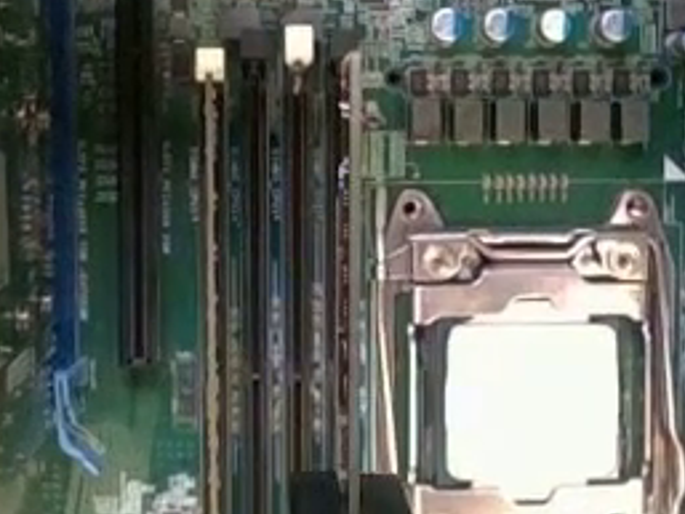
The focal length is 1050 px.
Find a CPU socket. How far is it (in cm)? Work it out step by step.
Pixel: (526, 334)
Endpoints: (406, 382), (670, 382)
Apparent size = 670 - 406 = 264 px
Physical size ≈ 6.6 cm
Distance = focal length · physical size / apparent size = 1050 · 6.6 / 264 = 26.2 cm
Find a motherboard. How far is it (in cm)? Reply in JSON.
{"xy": [129, 174], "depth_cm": 25.6}
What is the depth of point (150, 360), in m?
0.254
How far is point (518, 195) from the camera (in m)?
0.261
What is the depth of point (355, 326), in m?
0.257
